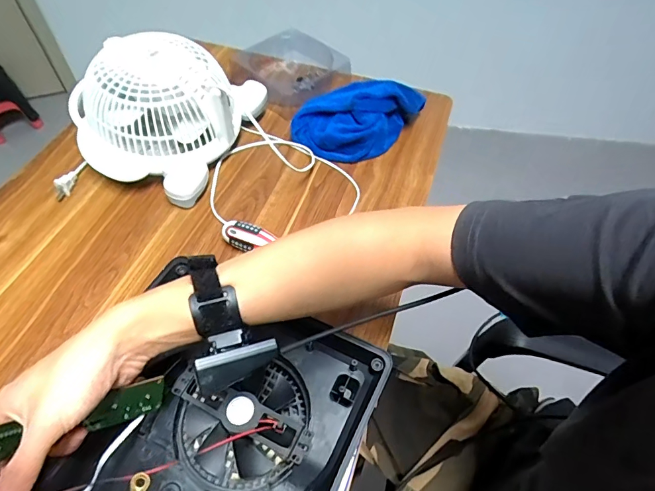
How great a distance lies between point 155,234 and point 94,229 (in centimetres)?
8.5

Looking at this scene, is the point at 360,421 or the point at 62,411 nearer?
the point at 62,411

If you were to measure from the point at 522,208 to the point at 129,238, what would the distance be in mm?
496

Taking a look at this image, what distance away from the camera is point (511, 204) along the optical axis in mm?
315

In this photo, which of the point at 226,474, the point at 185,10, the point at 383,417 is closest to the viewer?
the point at 226,474

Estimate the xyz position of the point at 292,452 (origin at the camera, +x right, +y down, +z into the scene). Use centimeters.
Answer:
(-3.2, 18.8, 37.6)

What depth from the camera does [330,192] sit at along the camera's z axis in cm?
63.9

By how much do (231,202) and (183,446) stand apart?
0.34m

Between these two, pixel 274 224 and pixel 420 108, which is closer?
pixel 274 224

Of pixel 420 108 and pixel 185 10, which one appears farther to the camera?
pixel 185 10

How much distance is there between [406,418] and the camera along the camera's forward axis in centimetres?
61.0

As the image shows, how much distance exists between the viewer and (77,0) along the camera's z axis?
1.51 metres

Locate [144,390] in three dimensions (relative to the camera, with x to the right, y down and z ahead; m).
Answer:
(-0.155, 0.123, 0.350)

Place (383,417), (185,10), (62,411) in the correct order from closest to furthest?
(62,411)
(383,417)
(185,10)

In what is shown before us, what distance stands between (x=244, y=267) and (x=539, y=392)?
52.3 cm

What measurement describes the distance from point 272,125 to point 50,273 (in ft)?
1.34

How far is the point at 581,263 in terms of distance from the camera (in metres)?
0.27

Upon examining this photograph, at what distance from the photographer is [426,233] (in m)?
0.33

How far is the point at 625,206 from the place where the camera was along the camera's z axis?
0.862 ft

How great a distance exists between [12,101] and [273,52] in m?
1.60

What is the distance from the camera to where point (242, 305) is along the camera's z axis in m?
0.33

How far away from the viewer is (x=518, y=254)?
0.950 ft

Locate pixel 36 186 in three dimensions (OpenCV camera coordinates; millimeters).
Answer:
(-435, -88, 619)
